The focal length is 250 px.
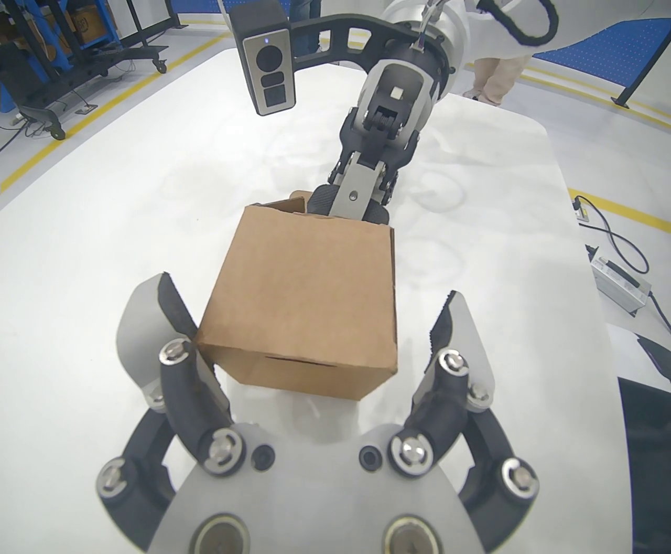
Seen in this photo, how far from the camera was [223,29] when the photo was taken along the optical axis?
2481mm

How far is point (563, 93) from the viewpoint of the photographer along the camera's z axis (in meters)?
2.035

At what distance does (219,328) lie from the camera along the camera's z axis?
0.101 metres

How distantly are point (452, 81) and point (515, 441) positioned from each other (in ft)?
0.883

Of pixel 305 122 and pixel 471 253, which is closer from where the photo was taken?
pixel 471 253

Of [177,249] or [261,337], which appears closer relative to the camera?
[261,337]

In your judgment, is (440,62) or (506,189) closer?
(440,62)

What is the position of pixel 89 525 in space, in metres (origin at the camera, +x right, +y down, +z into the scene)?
(-0.127, 0.134, 0.119)

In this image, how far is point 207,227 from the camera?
23.2 centimetres

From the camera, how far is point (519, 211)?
275 mm

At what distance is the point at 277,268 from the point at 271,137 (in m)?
0.264

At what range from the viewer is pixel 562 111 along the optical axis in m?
1.842

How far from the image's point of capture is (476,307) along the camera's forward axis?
0.682 ft

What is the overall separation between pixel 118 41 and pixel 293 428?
3.341 meters

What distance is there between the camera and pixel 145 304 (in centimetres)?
8.6

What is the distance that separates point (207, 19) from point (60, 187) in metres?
3.652

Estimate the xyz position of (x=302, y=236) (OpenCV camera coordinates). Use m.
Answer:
(-0.009, -0.023, 0.127)
